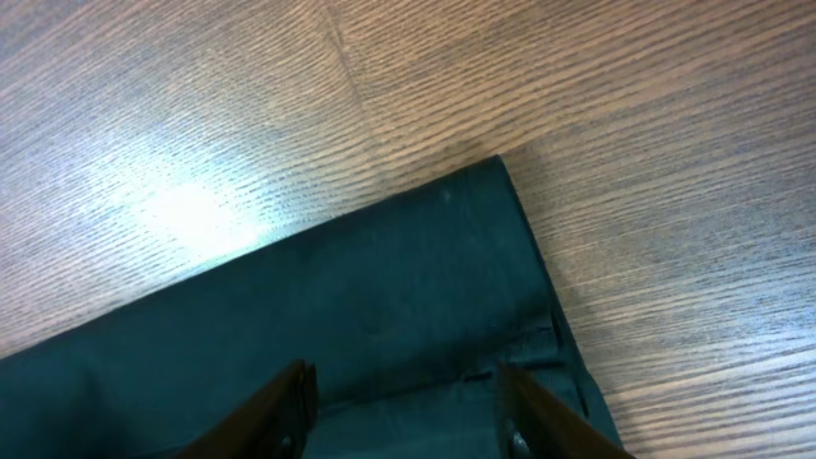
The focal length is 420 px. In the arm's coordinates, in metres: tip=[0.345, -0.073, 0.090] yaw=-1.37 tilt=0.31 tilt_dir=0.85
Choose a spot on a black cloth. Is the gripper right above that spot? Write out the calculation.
Black cloth: pixel (400, 295)
Spot straight below the gripper: (446, 265)
Gap right in the image ~ -0.022 m
Gap up in the image ~ -0.016 m
Image right, in the arm's axes = (cos(yaw), sin(yaw)) = (cos(-1.37), sin(-1.37)) = (0.199, -0.980)
Image up, in the arm's axes = (-sin(yaw), cos(yaw)) = (0.980, 0.199)
Move = gap right * image right + gap up * image up = -0.022 * (0.199, -0.980) + (-0.016) * (0.980, 0.199) = (-0.020, 0.018) m
Goal = tip + move = (0.345, -0.073) + (-0.020, 0.018) = (0.325, -0.055) m
Length of the move = sqrt((-0.020)**2 + 0.018**2) = 0.027 m
Lined up (within 0.02 m)? 0.027 >= 0.02, so no
